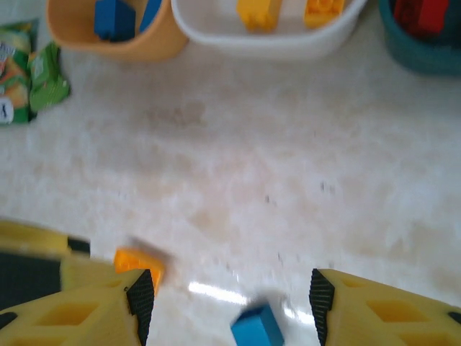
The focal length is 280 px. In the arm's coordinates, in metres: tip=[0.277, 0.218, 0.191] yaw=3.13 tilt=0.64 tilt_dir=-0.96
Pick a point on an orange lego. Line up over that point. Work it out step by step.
Orange lego: at (320, 11)
Spot straight below the gripper: (309, 224)
Gap right in the picture ~ 0.017 m
Gap up in the picture ~ 0.183 m
Picture right, in the arm's axes = (cos(yaw), sin(yaw)) = (cos(3.13), sin(3.13)) = (-1.000, 0.012)
Picture up, in the arm's axes = (-sin(yaw), cos(yaw)) = (-0.012, -1.000)
Move = gap right * picture right + gap up * picture up = 0.017 * (-1.000, 0.012) + 0.183 * (-0.012, -1.000) = (-0.019, -0.183) m
Goal = tip + move = (0.277, 0.218) + (-0.019, -0.183) = (0.258, 0.035) m
Distance to move = sqrt((-0.019)**2 + (-0.183)**2) = 0.184 m
Already lined up (within 0.02 m)? 0.184 >= 0.02, so no
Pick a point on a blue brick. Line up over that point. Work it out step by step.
Blue brick: at (114, 16)
Spot straight below the gripper: (309, 224)
Gap right in the picture ~ -0.201 m
Gap up in the picture ~ 0.225 m
Picture right, in the arm's axes = (cos(yaw), sin(yaw)) = (cos(3.13), sin(3.13)) = (-1.000, 0.012)
Picture up, in the arm's axes = (-sin(yaw), cos(yaw)) = (-0.012, -1.000)
Move = gap right * picture right + gap up * picture up = -0.201 * (-1.000, 0.012) + 0.225 * (-0.012, -1.000) = (0.198, -0.227) m
Goal = tip + move = (0.277, 0.218) + (0.198, -0.227) = (0.475, -0.009) m
Distance to move = sqrt(0.198**2 + (-0.227)**2) = 0.301 m
Already lined up (within 0.02 m)? 0.301 >= 0.02, so no
